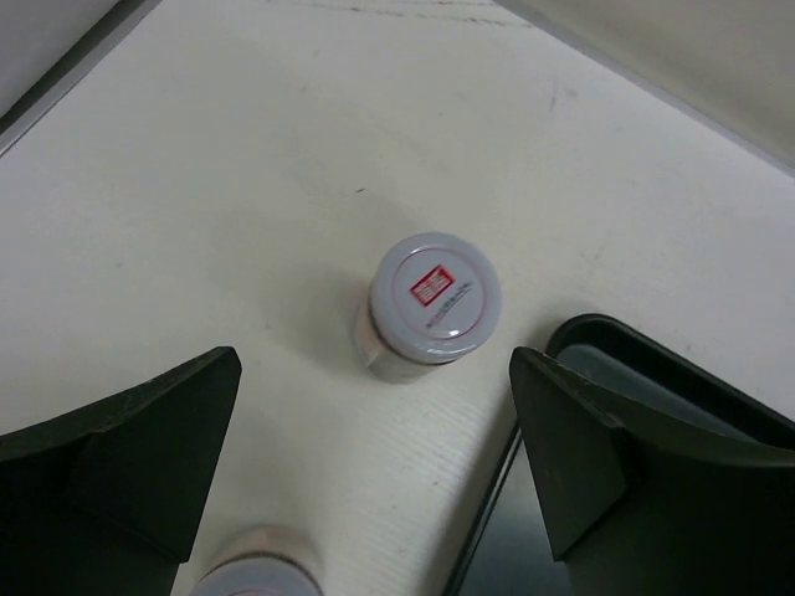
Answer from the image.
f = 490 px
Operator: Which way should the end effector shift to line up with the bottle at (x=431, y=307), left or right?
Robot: right
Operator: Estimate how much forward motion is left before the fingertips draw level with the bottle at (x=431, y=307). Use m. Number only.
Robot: 0.058
